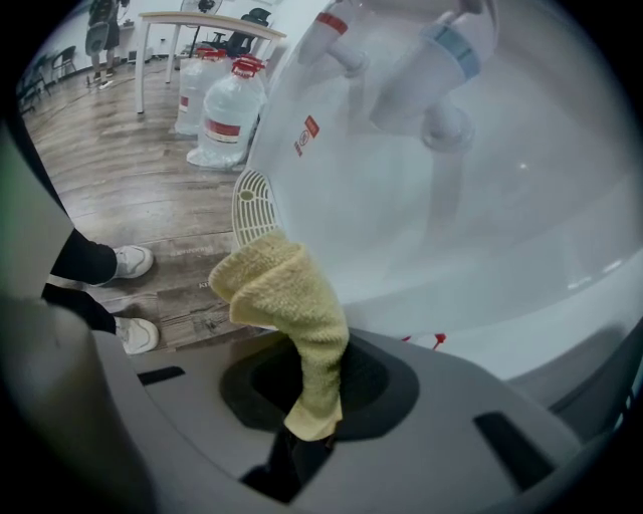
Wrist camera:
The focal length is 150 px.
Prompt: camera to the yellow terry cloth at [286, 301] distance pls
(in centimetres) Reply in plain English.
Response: Relative to the camera, the yellow terry cloth at [286, 301] sits at a depth of 7.2 cm.

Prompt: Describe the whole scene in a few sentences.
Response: A gripper holds a yellow cloth in front of a glossy white appliance or fixture with a slotted tray on its side. Behind it, large clear jugs with red tops stand on a wood-look floor near a table. Someone in dark trousers and white shoes stands at the left, and another person and some chairs are farther back.

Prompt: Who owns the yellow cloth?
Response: The photo can't show that.

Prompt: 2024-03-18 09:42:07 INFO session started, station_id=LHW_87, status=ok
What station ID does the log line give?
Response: LHW_87

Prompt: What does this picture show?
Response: It shows a wide-angle view of a gripper holding a yellow cloth beside a shiny white surface, in a room with a wood-look floor and large clear jugs.

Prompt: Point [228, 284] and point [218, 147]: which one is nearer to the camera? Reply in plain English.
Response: Between point [218, 147] and point [228, 284], the nearer to the camera turns out to be point [228, 284].

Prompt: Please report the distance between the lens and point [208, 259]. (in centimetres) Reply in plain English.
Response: Point [208, 259] sits 50.2 cm from the camera.

